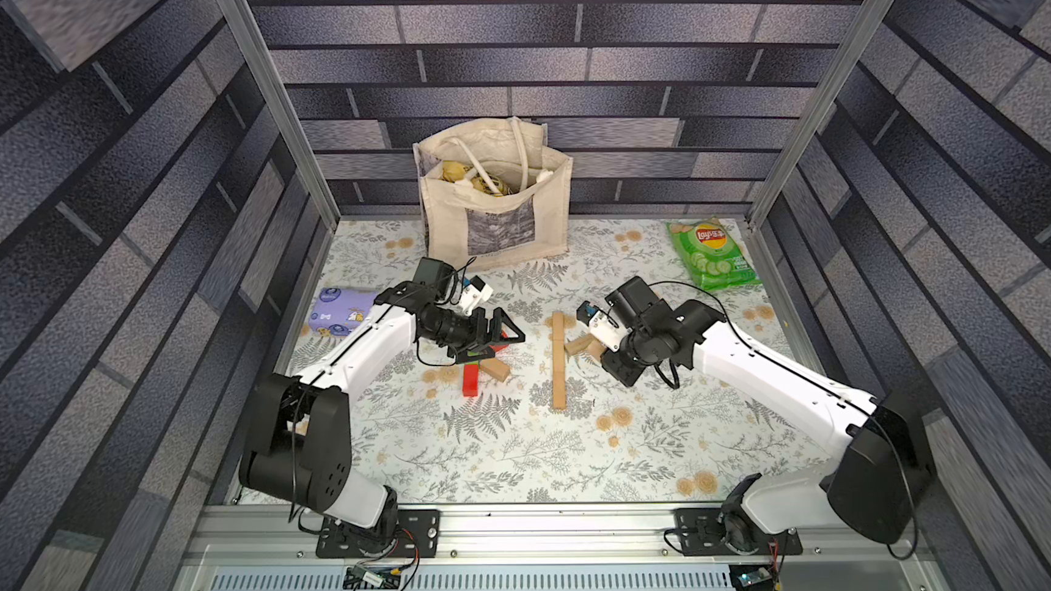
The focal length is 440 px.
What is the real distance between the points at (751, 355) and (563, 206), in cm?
59.8
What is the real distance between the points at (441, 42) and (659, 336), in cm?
71.7
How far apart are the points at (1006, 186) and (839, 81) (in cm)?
42.3
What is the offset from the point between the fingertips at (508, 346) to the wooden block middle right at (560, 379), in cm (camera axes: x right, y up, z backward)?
10.6, -8.9, -10.2
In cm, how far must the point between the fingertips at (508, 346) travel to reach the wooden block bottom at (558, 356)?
18.1
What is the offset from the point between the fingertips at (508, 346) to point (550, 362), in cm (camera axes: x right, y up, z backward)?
8.7, -5.9, -13.0
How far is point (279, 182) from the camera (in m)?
1.015
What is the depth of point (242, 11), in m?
0.832
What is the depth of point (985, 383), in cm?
64.6
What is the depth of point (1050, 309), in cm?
56.6
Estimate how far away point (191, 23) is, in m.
0.740
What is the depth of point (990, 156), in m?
0.636
